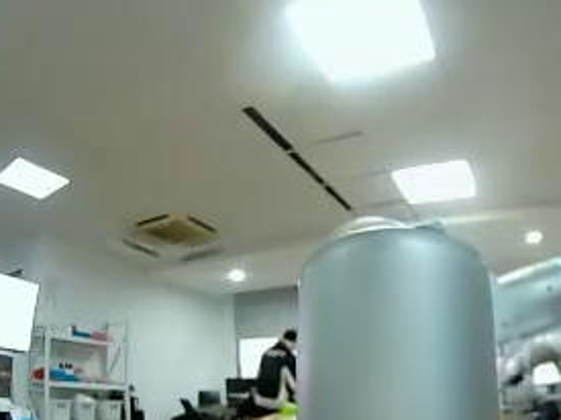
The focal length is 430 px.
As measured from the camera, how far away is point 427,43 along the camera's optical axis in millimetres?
1968

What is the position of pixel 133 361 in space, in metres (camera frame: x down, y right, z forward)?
(1.726, -1.900, 4.905)

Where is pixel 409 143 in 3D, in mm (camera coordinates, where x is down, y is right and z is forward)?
(-488, 888, 2968)

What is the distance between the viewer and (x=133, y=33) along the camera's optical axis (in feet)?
6.923

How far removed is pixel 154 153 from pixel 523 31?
2569 millimetres

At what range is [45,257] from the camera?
4.535m

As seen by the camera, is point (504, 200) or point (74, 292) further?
point (74, 292)

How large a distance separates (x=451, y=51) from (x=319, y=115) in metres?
0.940

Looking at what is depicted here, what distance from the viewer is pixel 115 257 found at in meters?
5.211

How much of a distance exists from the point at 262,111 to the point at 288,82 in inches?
12.46

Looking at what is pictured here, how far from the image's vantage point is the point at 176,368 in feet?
17.471

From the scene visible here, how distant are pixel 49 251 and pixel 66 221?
2.074 feet

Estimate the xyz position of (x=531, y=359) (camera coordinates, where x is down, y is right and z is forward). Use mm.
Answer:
(596, 999, 1452)

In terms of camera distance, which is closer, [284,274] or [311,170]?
[311,170]

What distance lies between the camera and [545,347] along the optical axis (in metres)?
1.399

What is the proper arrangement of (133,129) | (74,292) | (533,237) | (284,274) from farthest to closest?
(284,274) > (74,292) > (533,237) > (133,129)

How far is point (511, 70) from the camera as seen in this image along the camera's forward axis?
2.140m

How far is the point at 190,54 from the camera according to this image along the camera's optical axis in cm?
227.0

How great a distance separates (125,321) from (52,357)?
1.080 metres

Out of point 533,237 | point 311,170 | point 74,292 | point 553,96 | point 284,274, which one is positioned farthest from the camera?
point 284,274

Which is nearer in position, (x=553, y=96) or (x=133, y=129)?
(x=553, y=96)

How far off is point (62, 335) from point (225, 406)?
2182mm

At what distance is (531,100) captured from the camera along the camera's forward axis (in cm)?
233.4
